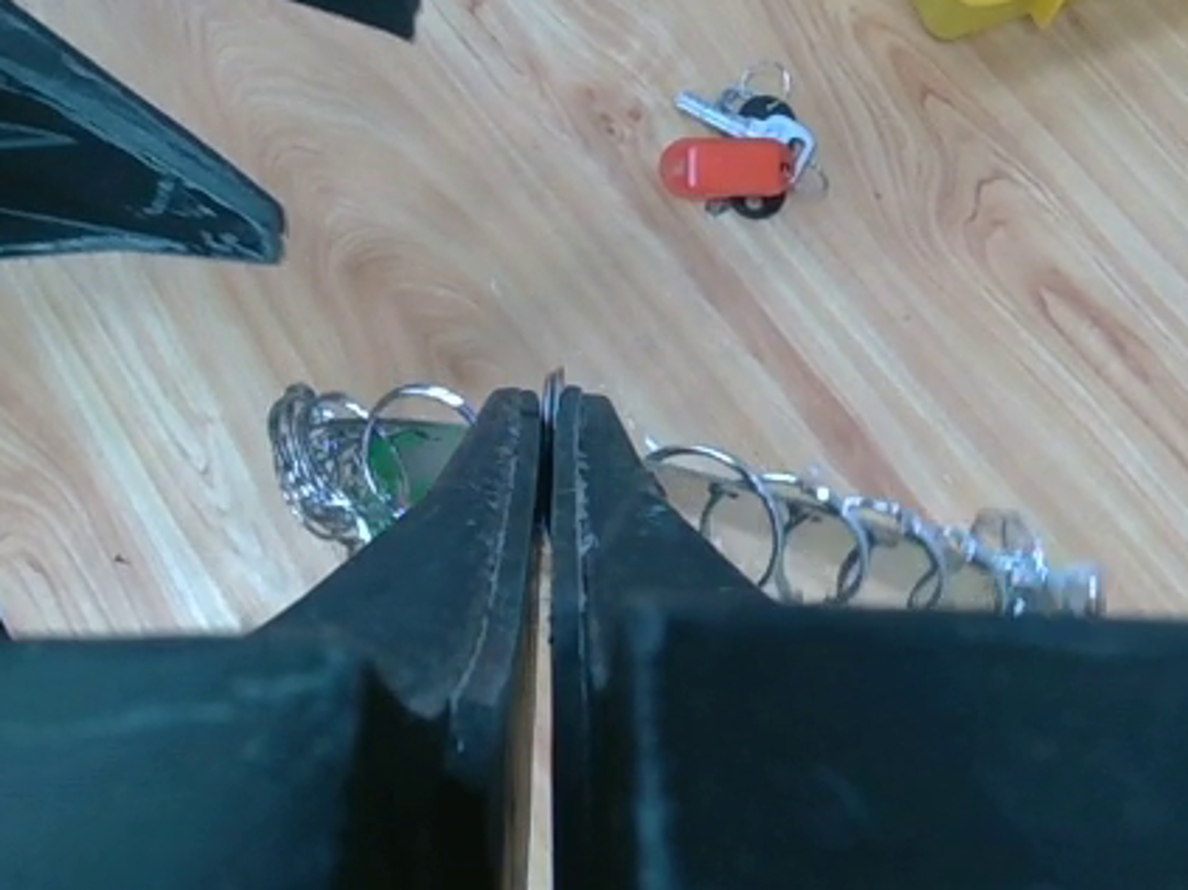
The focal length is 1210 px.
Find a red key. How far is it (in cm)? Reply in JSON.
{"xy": [717, 169], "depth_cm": 43.4}
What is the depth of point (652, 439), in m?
0.411
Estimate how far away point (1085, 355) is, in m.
0.416
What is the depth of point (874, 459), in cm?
40.6
